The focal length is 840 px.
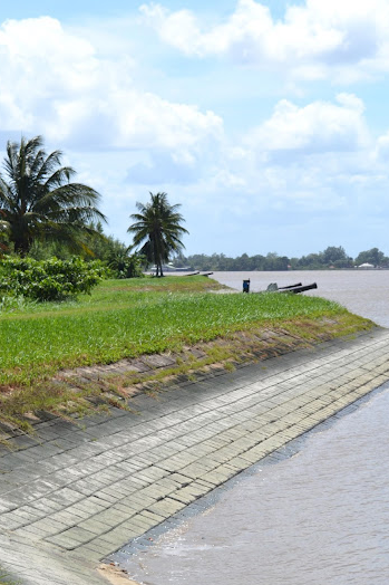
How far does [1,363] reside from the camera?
42.7 feet

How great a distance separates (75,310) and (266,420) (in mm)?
12283

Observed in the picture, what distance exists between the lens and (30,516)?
8.45 m

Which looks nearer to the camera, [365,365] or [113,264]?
[365,365]

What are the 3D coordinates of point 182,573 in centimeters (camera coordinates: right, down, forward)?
(-12, 279, 835)

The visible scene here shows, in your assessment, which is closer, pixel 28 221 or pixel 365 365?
pixel 365 365

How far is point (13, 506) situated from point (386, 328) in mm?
29160

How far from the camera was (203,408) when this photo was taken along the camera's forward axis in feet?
48.6

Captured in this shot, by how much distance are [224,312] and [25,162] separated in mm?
17417

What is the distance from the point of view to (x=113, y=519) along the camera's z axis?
920cm

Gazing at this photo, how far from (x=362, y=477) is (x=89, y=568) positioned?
19.4ft

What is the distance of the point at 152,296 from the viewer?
37.7m

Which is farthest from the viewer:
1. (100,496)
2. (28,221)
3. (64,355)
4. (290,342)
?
(28,221)

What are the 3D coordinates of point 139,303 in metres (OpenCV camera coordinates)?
(-2.05, 0.40, 31.36)

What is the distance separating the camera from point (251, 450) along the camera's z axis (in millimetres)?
13592

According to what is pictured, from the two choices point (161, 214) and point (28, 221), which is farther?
point (161, 214)

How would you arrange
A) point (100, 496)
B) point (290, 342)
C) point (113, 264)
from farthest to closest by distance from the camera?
point (113, 264), point (290, 342), point (100, 496)

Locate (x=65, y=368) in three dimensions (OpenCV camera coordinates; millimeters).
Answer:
(-2097, 1238, 13564)

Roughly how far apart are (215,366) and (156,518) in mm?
8422

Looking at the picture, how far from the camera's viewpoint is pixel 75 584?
22.6 feet

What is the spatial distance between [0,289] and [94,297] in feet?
14.5

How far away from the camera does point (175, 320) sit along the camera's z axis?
22475 mm

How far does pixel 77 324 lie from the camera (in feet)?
64.7
